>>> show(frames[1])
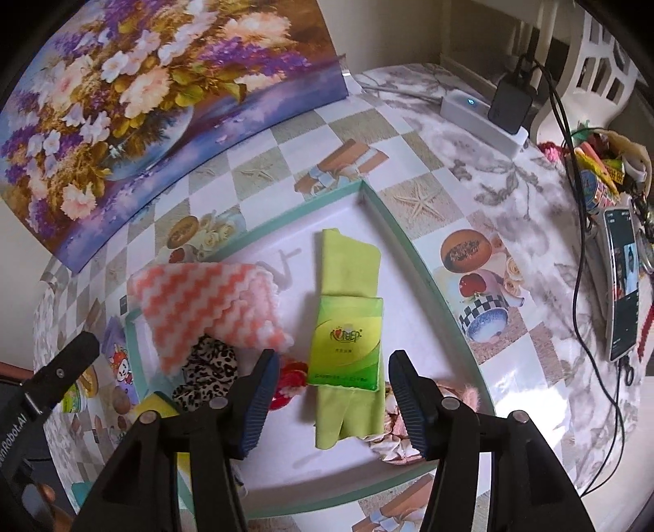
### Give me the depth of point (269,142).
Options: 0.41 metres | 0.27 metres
0.27 metres

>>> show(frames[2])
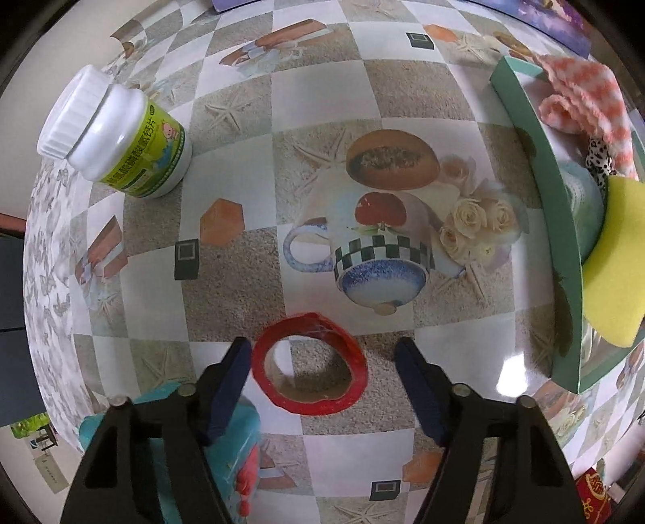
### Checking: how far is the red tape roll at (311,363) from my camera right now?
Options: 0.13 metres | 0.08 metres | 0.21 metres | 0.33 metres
0.13 metres

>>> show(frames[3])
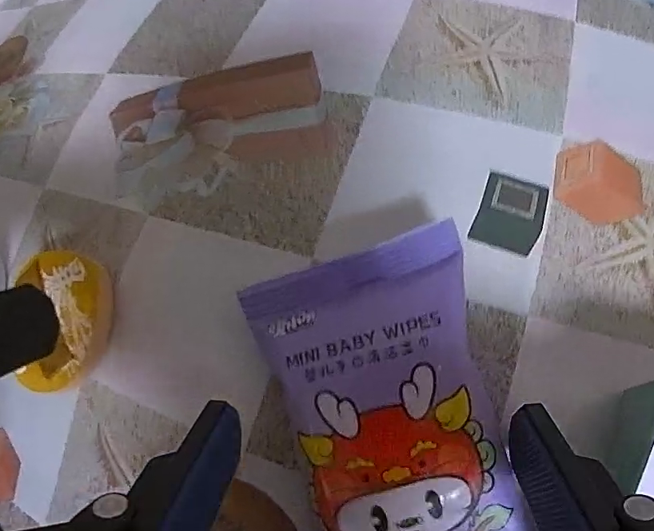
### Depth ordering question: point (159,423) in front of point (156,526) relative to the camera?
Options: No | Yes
No

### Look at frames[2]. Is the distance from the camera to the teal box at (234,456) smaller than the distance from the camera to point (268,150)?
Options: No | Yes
Yes

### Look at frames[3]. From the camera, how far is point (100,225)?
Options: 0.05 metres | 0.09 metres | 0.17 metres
0.17 metres

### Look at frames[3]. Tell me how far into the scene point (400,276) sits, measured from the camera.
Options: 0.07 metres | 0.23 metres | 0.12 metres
0.12 metres

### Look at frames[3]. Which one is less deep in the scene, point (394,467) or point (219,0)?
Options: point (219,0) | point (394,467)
point (394,467)

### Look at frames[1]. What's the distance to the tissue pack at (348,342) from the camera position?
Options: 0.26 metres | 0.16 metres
0.16 metres

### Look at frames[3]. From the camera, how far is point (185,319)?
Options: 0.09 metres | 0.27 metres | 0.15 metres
0.15 metres

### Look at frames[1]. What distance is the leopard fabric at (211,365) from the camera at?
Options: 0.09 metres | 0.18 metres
0.18 metres

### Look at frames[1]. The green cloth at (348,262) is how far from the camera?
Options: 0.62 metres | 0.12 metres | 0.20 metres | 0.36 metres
0.20 metres

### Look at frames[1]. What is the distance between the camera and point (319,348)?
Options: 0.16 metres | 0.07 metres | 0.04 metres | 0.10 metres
0.16 metres

